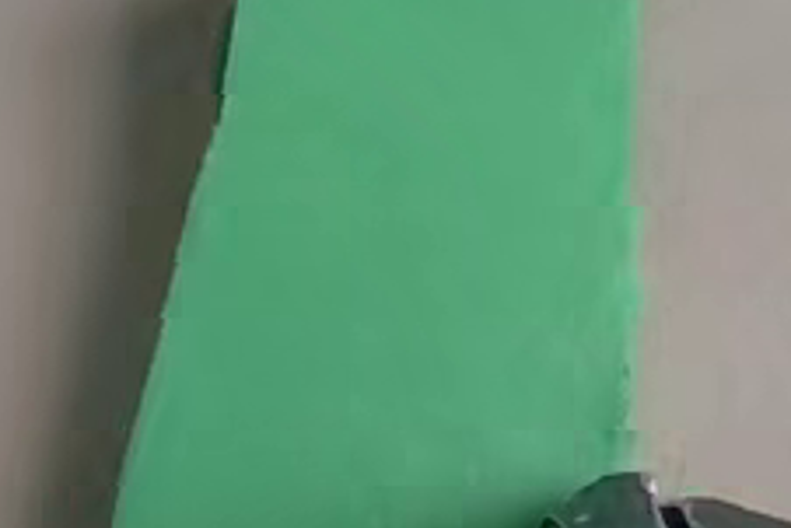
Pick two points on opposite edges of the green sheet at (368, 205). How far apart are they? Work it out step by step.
True size ≈ 3.6 cm
Edge pixels: (206, 168), (635, 268)
Size in the image = √((635 − 206)² + (268 − 168)²) = 441 px
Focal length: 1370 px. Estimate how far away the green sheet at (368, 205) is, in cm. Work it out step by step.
Depth = focal length × true size ÷ size in the image = 1370 × 3.6 ÷ 441 = 11.2 cm
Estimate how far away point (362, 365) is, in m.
0.104
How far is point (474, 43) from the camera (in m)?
0.122
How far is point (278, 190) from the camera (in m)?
0.109
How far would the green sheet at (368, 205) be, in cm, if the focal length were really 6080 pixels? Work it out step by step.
Depth = focal length × true size ÷ size in the image = 6080 × 3.6 ÷ 441 = 49.6 cm
